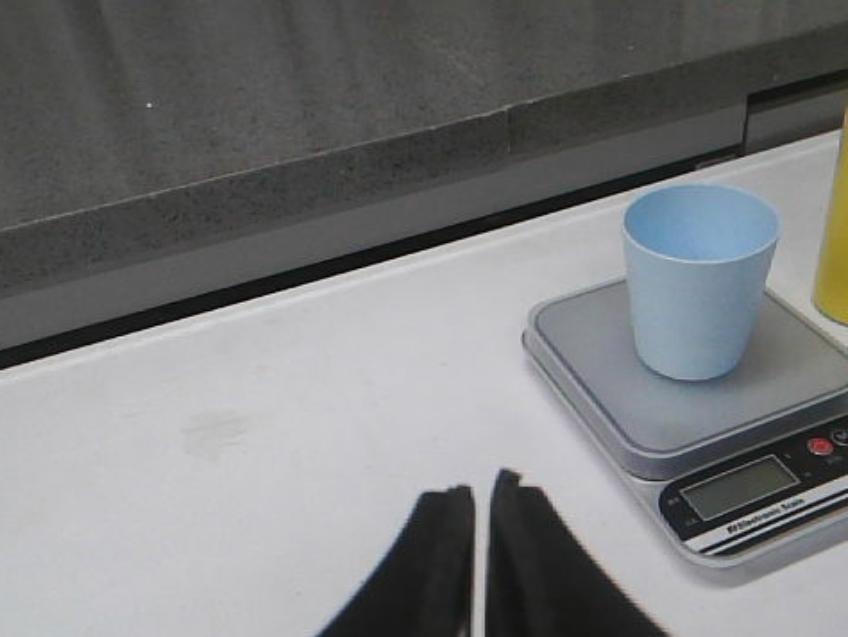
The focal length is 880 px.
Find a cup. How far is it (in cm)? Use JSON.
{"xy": [700, 244], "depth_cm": 46.6}
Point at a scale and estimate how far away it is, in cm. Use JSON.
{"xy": [752, 462], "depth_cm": 43.5}
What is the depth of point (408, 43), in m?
0.733
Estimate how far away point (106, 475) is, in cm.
49.5
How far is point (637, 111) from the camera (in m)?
0.659
